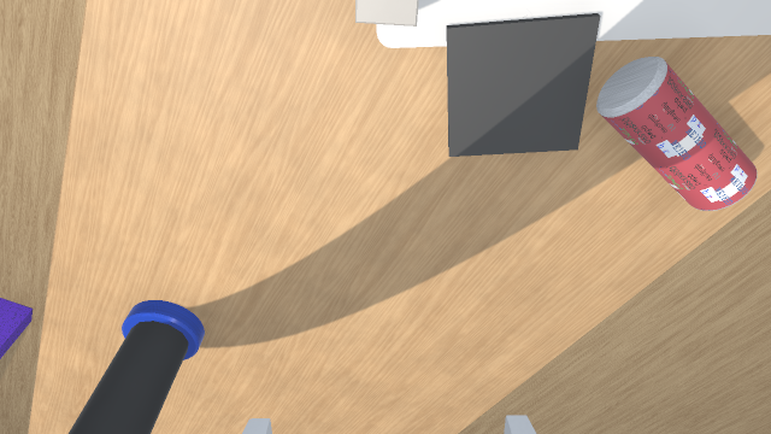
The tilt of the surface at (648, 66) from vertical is 0°.
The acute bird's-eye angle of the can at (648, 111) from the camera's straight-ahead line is 54°.
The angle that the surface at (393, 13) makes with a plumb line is 90°.
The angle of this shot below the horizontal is 52°.
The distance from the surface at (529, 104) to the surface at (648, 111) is 3.3 inches.
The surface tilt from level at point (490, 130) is 0°.
